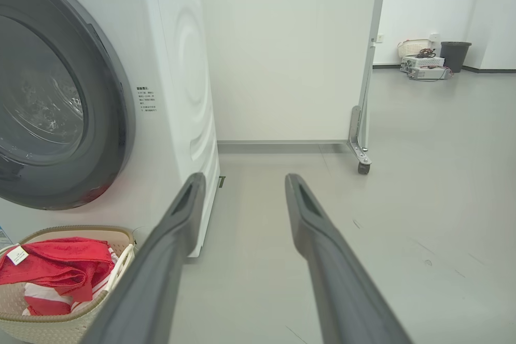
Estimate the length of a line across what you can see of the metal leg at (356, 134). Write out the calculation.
Real size: about 26.4 cm
Edge pixels: (352, 111), (363, 174)
Size in pixels = sqrt((363 - 352)^2 + (174 - 111)^2) = 64 px
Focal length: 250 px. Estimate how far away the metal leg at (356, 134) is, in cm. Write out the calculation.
Distance from the camera = focal length * real size / size in pixels = 250 * 26.4 / 64 = 103.1 cm
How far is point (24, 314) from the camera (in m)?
0.55
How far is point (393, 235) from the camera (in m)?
0.71
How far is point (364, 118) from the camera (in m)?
1.03
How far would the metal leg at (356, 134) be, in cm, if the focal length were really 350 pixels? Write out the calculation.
Distance from the camera = focal length * real size / size in pixels = 350 * 26.4 / 64 = 144.4 cm
